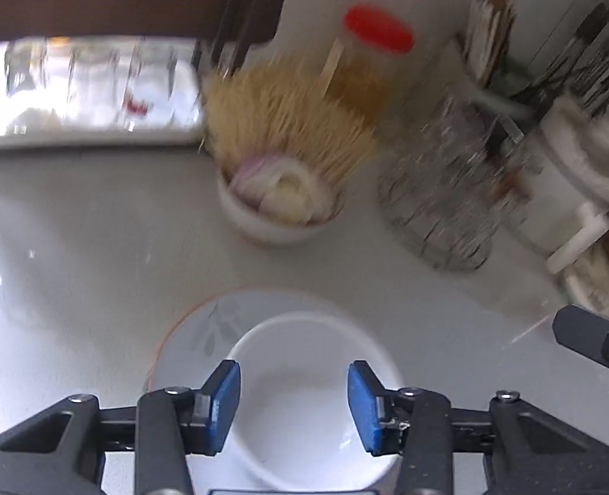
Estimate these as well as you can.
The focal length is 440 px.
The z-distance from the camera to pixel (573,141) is 49.7 cm.
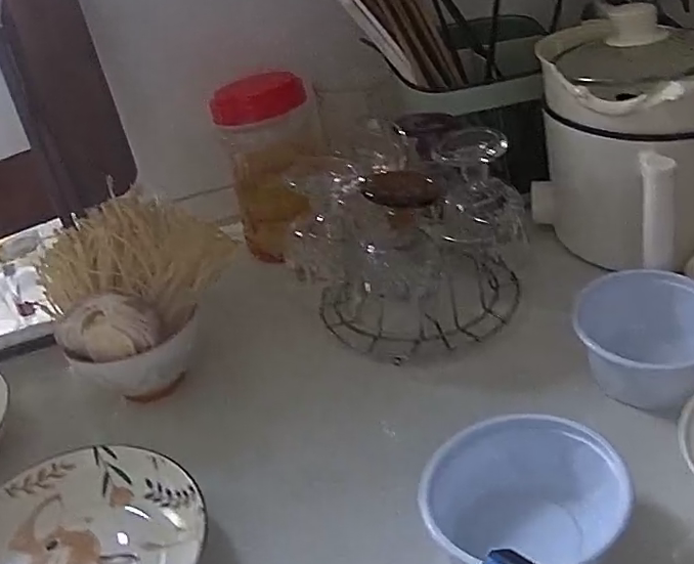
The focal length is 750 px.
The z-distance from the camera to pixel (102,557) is 44.6 cm.
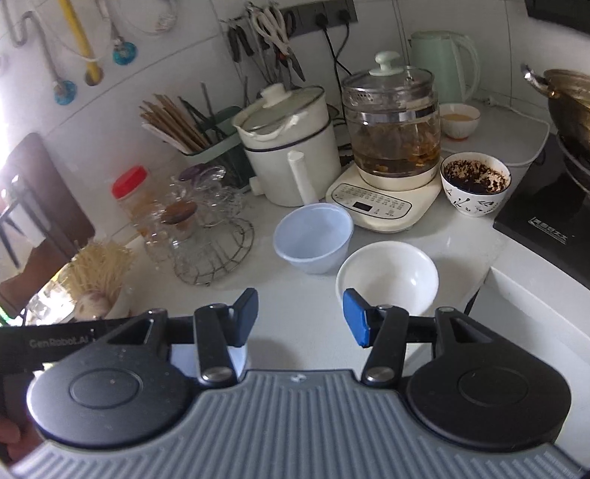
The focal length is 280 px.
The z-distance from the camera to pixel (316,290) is 38.1 cm.
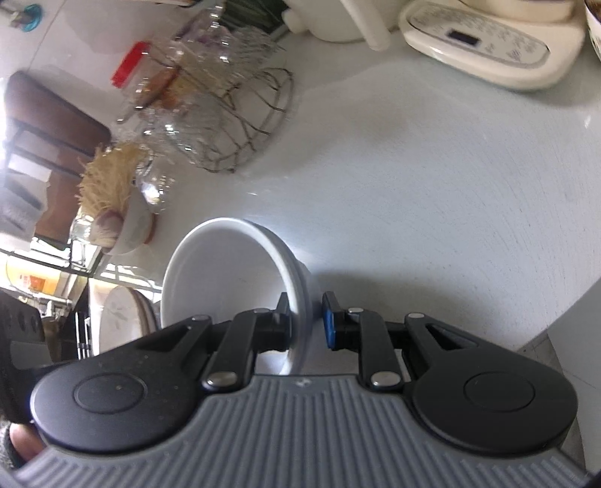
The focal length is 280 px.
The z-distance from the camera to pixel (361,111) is 24.3 cm.
